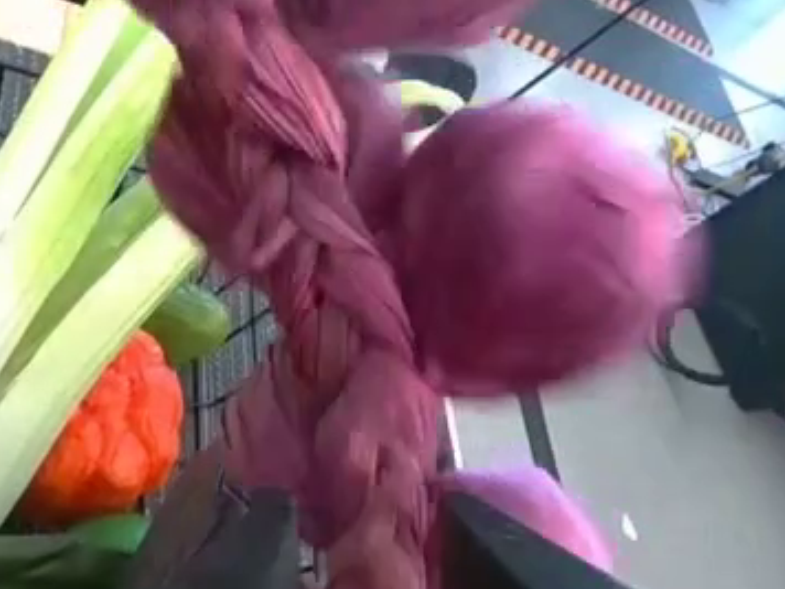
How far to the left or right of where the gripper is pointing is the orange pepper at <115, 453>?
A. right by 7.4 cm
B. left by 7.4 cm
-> B.
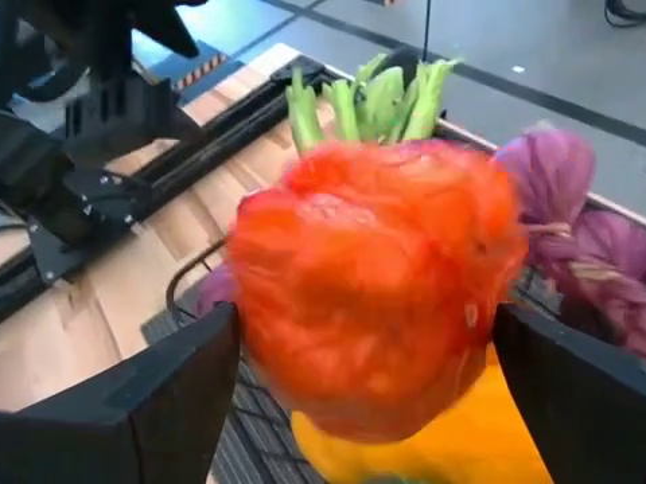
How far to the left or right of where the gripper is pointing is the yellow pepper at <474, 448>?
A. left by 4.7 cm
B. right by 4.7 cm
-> B.
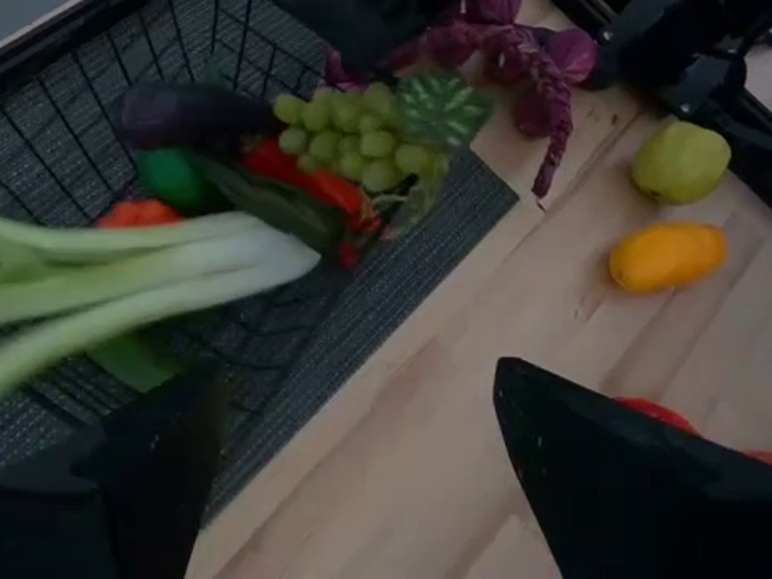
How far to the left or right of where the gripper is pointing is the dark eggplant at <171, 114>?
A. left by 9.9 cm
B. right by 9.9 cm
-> A.
